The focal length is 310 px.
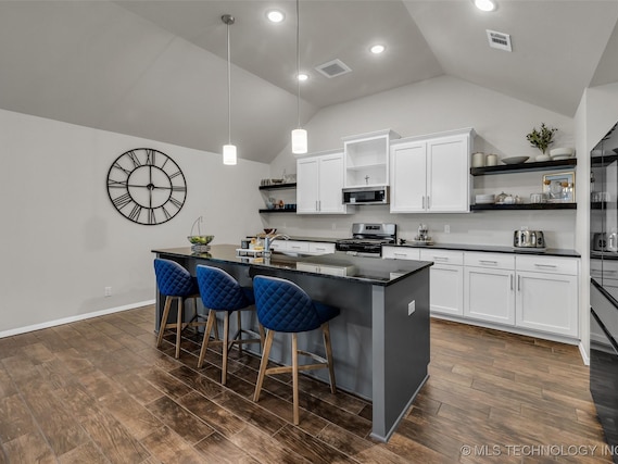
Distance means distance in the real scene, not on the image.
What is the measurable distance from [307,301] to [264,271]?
0.86 meters

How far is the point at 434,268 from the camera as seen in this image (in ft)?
13.1

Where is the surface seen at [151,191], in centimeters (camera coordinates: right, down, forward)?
(-237, -61, 477)

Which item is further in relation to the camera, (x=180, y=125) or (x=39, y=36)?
(x=180, y=125)

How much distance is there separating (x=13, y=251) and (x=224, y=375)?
119 inches

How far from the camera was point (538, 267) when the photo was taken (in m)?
3.31

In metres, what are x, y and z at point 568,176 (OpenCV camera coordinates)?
(3.00, -0.64, 3.60)

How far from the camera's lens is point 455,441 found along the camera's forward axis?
182 cm

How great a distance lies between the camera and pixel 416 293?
2.28 meters

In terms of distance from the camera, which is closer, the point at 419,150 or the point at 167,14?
the point at 167,14

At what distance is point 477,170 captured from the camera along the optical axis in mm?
3951

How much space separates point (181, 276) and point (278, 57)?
2876 mm

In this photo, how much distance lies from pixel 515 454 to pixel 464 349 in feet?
4.77

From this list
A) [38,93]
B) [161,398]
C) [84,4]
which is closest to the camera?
[161,398]

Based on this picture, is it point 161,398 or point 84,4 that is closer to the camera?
point 161,398

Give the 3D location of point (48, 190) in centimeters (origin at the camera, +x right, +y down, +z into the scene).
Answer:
(-312, -50, 379)

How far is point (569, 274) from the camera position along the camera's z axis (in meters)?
3.14

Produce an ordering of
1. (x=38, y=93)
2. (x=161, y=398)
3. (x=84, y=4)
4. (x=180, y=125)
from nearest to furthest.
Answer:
(x=161, y=398), (x=84, y=4), (x=38, y=93), (x=180, y=125)

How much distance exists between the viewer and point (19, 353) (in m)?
3.07

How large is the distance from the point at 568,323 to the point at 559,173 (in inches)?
67.7

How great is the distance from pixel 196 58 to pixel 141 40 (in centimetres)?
63

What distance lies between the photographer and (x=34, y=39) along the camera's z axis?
2986 millimetres

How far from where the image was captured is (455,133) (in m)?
4.03
